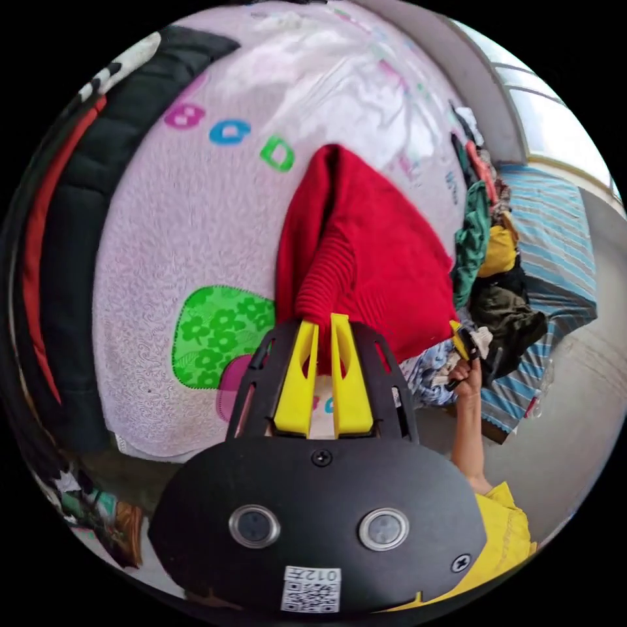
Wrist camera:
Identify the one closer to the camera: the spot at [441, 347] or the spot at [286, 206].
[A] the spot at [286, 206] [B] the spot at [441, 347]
A
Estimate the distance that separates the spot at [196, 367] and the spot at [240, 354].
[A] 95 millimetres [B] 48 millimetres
B
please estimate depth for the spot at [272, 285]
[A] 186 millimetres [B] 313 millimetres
A
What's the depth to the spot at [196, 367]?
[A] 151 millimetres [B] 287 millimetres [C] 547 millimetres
A
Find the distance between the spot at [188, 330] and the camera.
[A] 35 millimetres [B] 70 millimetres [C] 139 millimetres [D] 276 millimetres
C
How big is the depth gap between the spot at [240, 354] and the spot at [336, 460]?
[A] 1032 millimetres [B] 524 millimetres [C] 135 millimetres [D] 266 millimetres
C
